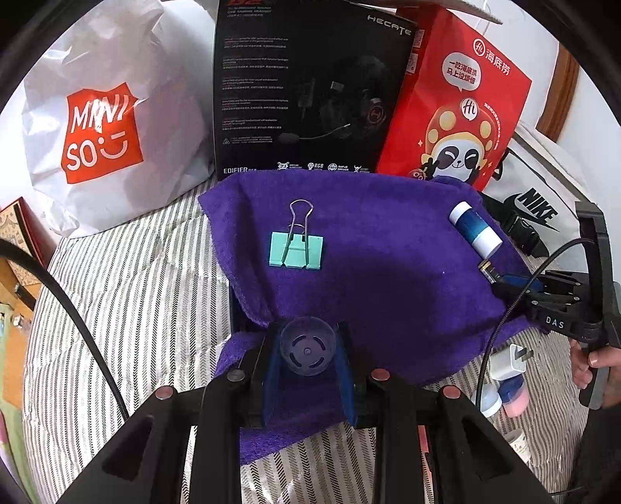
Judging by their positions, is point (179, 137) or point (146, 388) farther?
point (179, 137)

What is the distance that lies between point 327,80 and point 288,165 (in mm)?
115

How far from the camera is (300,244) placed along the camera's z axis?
0.19 meters

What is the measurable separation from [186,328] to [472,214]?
12.97 inches

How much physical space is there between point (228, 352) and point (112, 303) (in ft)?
0.44

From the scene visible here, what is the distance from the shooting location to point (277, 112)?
21.1cm

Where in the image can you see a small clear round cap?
(307, 349)

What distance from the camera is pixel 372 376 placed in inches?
2.84

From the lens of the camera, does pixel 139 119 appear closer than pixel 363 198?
Yes

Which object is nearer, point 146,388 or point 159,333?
point 146,388

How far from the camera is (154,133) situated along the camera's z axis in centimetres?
14.5

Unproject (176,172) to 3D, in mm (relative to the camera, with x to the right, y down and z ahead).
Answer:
(-137, -102, 209)

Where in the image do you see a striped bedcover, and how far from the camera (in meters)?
(136,290), 0.165 meters

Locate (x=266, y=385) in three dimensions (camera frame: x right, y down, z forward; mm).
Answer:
(-14, 39, 73)

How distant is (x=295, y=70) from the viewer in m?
0.17

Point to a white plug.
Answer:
(508, 362)

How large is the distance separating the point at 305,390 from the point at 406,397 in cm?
9.0

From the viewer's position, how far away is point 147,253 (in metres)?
0.19

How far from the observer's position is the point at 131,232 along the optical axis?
202mm

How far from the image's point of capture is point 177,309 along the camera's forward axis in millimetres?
163
